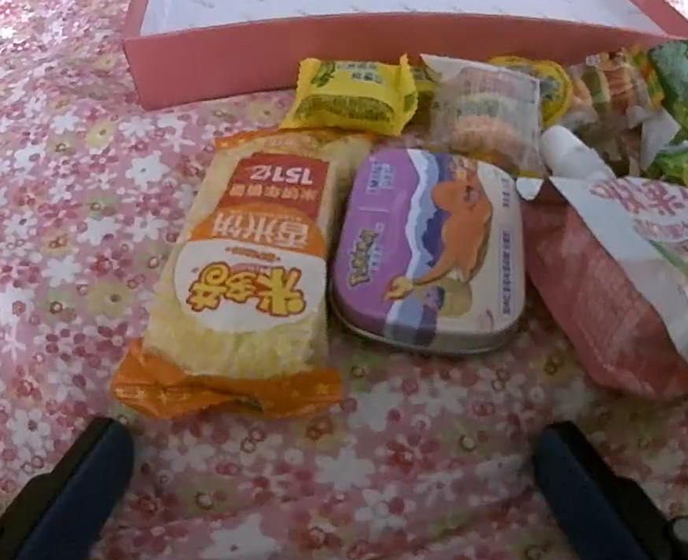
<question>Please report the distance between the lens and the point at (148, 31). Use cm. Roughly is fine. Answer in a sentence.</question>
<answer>The camera sees the point at (148, 31) at a depth of 18 centimeters.</answer>
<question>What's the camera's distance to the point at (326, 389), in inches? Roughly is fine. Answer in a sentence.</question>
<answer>The range from the camera to the point at (326, 389) is 4 inches.</answer>
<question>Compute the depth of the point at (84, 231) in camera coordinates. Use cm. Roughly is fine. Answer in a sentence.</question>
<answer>Along the camera's viewing axis, the point at (84, 231) is 13 centimeters out.</answer>
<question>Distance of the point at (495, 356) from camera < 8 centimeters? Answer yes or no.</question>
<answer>No</answer>
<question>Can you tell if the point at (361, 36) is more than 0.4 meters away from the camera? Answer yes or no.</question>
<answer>No</answer>
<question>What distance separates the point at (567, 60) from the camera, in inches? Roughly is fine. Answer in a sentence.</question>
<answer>The distance from the camera to the point at (567, 60) is 7 inches.</answer>
